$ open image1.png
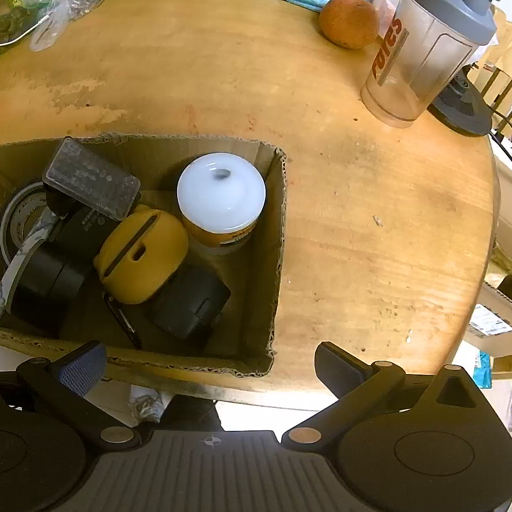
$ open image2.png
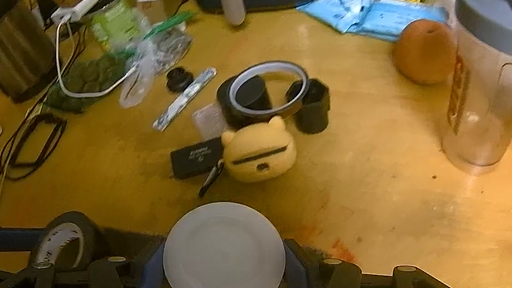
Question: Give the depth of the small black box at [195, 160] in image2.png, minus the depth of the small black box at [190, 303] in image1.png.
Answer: 0.169 m.

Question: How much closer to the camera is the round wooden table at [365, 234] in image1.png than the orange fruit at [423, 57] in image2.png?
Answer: 0.069 m.

